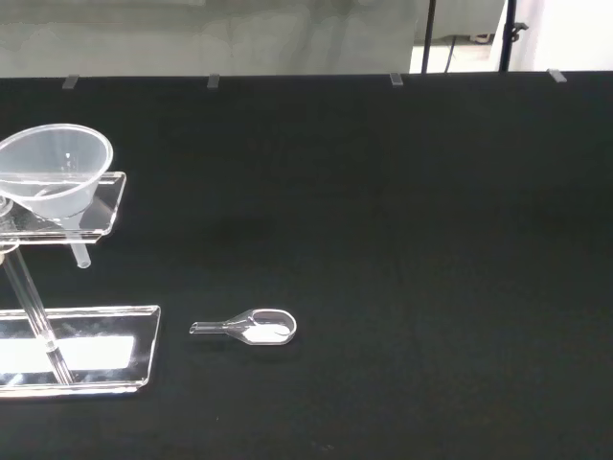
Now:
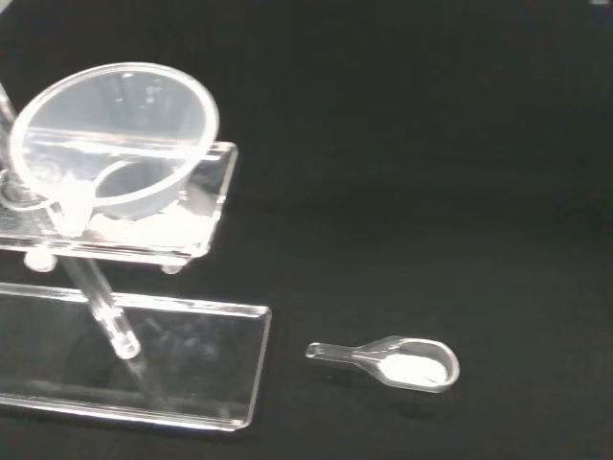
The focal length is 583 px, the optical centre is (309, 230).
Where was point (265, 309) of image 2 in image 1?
[156, 307]
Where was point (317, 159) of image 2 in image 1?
[191, 203]
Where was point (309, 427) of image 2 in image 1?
[193, 379]
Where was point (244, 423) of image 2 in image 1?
[144, 381]
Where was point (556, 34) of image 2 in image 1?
[363, 108]
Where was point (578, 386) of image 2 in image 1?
[377, 330]
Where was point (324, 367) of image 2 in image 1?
[203, 341]
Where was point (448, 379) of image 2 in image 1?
[290, 333]
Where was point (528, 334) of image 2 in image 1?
[344, 302]
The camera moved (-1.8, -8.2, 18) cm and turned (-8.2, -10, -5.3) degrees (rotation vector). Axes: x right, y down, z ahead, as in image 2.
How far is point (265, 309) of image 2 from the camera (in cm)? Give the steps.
Match in image 1: (156, 307)
Lens distortion: small
With the camera's turn undone = (156, 307) rotated by (8.2, 10, 5.3) degrees = (259, 213)
Shift in y = 213 − 309 = -96 px
Pixels from centre = 213 − 230 = -17 px
Depth = (focal length × move down − pixels from centre × move ahead) ÷ shift = (583 × (-8.2) − (-17) × 18) ÷ (-96) = (-4780.6 − (-306)) ÷ (-96) = -4474.6 ÷ (-96) = 46.6 cm
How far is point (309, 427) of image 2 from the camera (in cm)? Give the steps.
Match in image 1: (193, 379)
Lens distortion: small
With the camera's turn undone = (193, 379) rotated by (8.2, 10, 5.3) degrees = (289, 284)
Shift in y = 284 − 427 = -143 px
Pixels from centre = 284 − 230 = 54 px
Depth = (focal length × move down − pixels from centre × move ahead) ÷ shift = (583 × (-8.2) − 54 × 18) ÷ (-143) = (-4780.6 − 972) ÷ (-143) = -5752.6 ÷ (-143) = 40.2 cm
